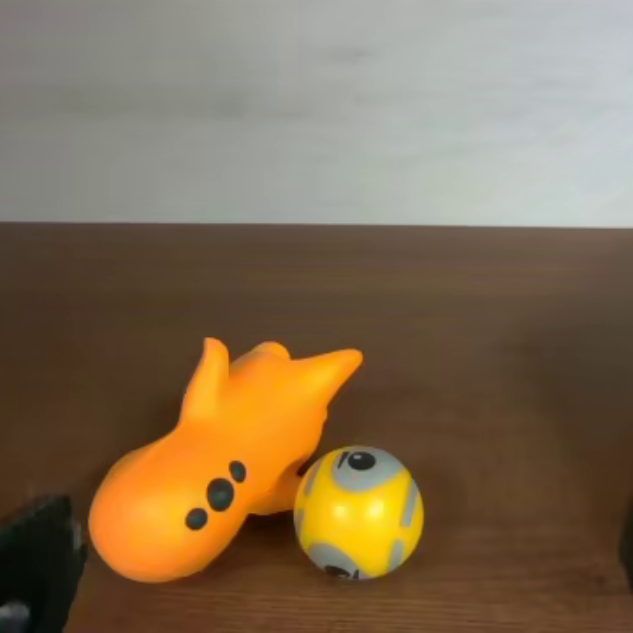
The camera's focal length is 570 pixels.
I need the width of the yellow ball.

around 0.056 meters

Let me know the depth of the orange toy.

around 0.249 meters

